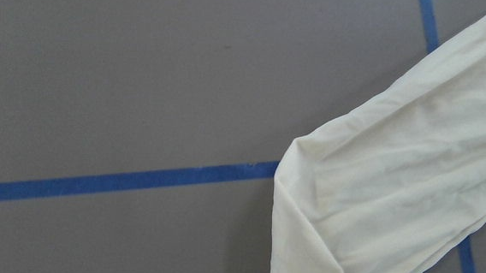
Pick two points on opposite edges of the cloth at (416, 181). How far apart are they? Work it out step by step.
Actual size ≈ 11.4 cm
Edge pixels: (358, 107), (461, 239)
Size in the image = √((461 − 358)² + (239 − 107)²) = 167 px
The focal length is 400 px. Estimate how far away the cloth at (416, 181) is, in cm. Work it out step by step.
Distance from the camera = focal length × actual size ÷ size in the image = 400 × 11.4 ÷ 167 = 27.3 cm
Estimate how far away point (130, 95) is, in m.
0.232
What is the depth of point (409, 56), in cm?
28.0
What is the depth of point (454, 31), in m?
0.288
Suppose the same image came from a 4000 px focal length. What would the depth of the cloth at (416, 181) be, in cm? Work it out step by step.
Distance from the camera = focal length × actual size ÷ size in the image = 4000 × 11.4 ÷ 167 = 273.1 cm
